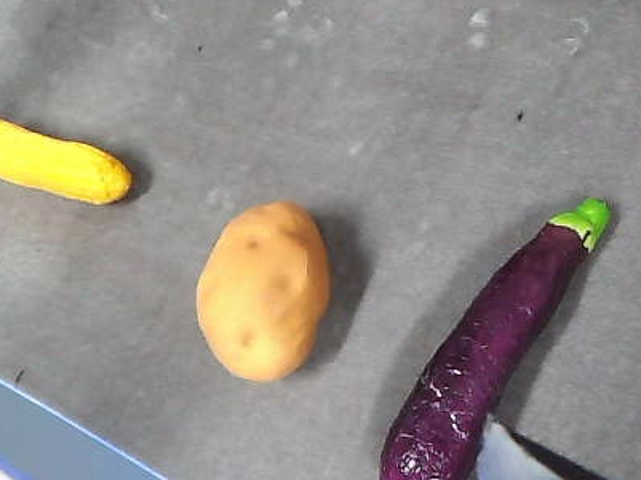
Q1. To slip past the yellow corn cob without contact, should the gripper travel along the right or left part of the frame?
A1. right

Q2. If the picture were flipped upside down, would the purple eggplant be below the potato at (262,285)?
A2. no

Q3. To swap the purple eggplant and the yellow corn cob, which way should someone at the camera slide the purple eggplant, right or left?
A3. left

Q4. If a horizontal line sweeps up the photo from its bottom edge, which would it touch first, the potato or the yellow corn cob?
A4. the potato

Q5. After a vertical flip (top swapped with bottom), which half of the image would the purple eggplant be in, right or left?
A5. right

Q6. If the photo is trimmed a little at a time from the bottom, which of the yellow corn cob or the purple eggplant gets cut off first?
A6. the purple eggplant

